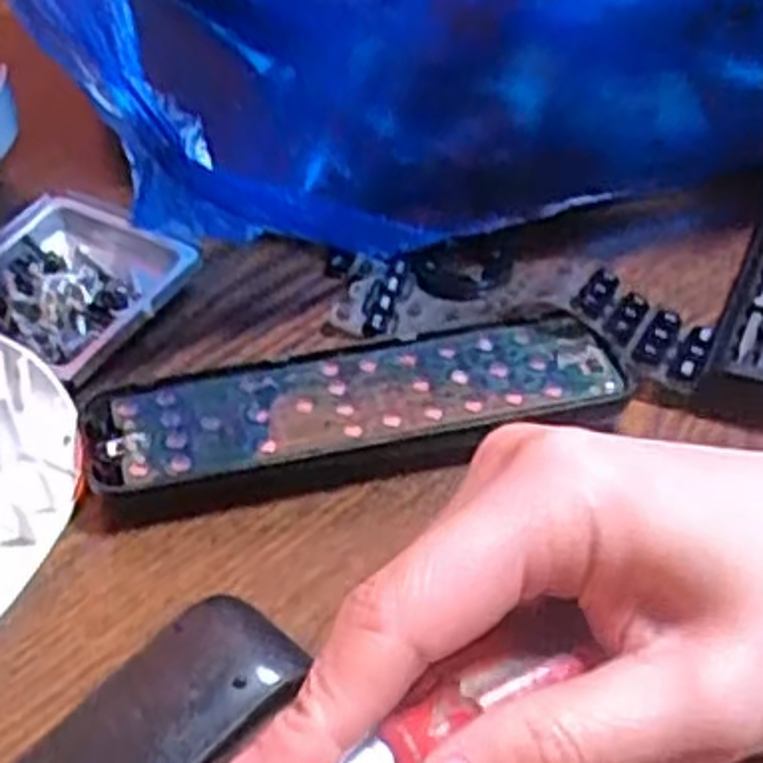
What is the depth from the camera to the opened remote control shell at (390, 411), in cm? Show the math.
Edges: (90, 448), (609, 351)
True span across the view ≈ 15.4 cm
Span in the image = √((609 − 90)² + (448 − 351)²) = 528 px
Focal length ≈ 1170 px
Distance = focal length × true span ÷ span in the image = 1170 × 15.4 ÷ 528 = 34.1 cm
